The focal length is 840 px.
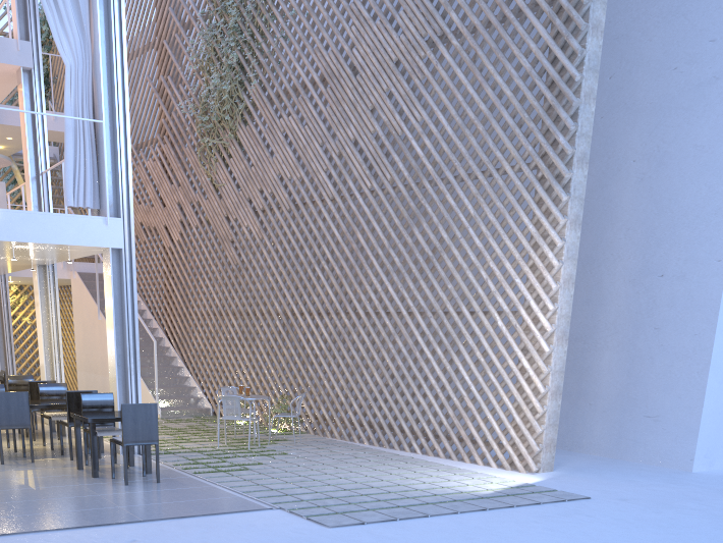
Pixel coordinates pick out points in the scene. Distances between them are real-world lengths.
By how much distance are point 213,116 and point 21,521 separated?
5088 millimetres

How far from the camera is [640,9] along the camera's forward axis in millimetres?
6166

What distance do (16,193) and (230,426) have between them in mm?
5265

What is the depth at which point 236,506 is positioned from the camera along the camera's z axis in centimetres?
376

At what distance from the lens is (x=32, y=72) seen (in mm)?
7034

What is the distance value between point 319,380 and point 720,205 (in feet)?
9.42

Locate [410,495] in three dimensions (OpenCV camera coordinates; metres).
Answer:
(0.26, 1.06, 4.17)

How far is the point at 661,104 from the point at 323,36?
2.37m

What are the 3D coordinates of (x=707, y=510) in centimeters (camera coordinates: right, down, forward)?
(168, 110, 406)

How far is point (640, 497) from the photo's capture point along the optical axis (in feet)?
14.3

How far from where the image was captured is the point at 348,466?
5.08 metres

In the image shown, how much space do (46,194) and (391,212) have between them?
9.00 ft

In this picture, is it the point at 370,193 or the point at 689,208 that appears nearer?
the point at 689,208

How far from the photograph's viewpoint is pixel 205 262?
8.03 metres

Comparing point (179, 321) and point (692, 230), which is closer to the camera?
point (692, 230)

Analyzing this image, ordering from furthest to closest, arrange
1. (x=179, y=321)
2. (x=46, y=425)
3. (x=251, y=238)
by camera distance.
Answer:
(x=179, y=321)
(x=251, y=238)
(x=46, y=425)

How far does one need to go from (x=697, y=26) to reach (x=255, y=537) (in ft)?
13.5

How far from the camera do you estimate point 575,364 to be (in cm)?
618

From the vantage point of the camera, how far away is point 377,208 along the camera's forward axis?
20.5 ft

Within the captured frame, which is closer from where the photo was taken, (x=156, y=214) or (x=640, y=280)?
(x=640, y=280)

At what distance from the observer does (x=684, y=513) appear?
397 cm

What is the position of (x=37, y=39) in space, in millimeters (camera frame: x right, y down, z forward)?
(-2381, -1585, 7090)

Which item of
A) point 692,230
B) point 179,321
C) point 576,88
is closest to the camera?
point 576,88
